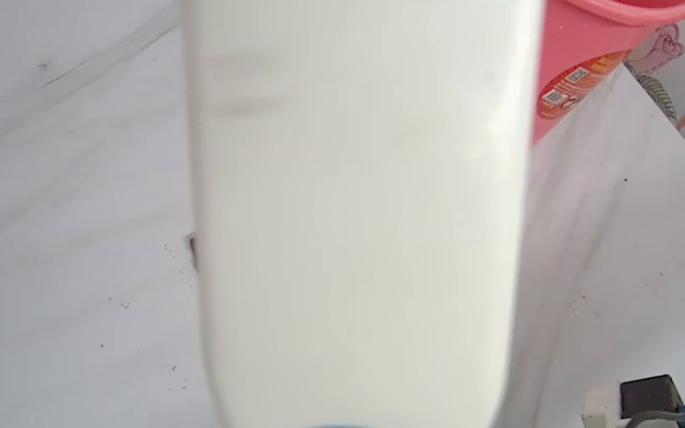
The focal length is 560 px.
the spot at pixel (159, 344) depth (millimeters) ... 362
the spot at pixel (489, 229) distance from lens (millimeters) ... 54
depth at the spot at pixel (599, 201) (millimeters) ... 556
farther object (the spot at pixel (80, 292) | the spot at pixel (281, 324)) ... spot at pixel (80, 292)
